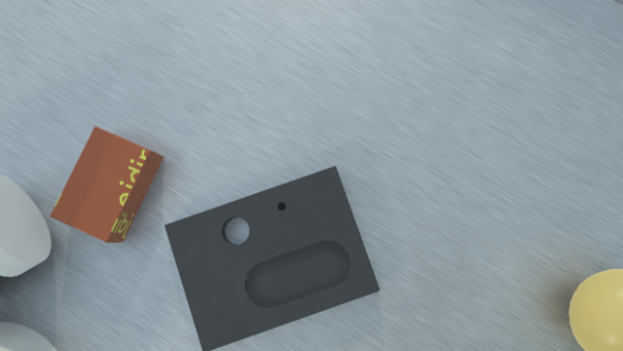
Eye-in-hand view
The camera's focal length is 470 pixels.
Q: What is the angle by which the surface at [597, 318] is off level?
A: 61°
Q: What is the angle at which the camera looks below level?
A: 83°
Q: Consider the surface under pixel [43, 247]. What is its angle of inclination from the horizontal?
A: 90°
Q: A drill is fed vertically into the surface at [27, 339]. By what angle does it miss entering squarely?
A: 90°
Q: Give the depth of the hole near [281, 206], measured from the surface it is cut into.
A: 6 millimeters
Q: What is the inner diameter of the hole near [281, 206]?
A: 5 millimeters
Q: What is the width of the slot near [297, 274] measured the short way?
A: 29 millimeters
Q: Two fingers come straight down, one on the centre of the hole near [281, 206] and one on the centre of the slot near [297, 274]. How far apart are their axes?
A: 43 millimeters
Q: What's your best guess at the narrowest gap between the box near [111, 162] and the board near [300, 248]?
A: 23 millimeters
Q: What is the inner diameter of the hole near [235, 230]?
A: 17 millimeters
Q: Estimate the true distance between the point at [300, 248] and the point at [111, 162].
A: 127 millimeters
